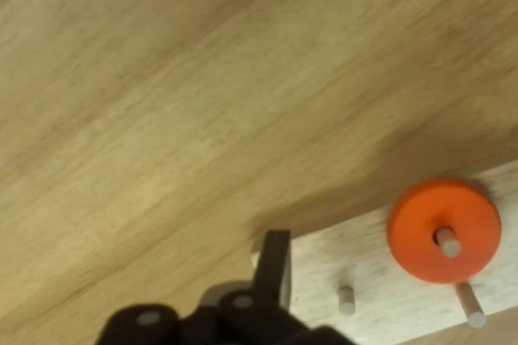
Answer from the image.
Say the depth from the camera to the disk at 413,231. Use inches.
roughly 7.3 in
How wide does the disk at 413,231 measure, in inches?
roughly 1.5 in
